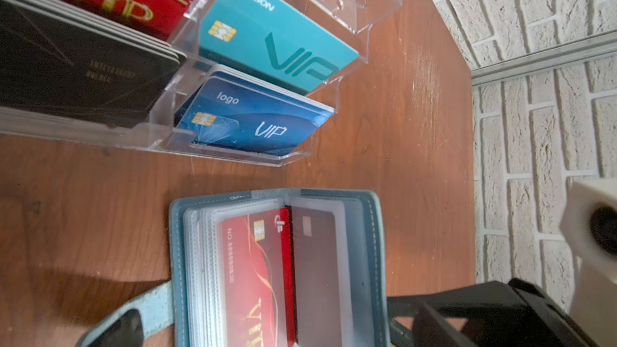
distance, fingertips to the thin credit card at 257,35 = 114 millimeters
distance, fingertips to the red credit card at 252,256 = 65 millimeters
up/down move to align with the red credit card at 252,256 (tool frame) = 27 millimeters down
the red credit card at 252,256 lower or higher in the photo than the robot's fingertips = higher
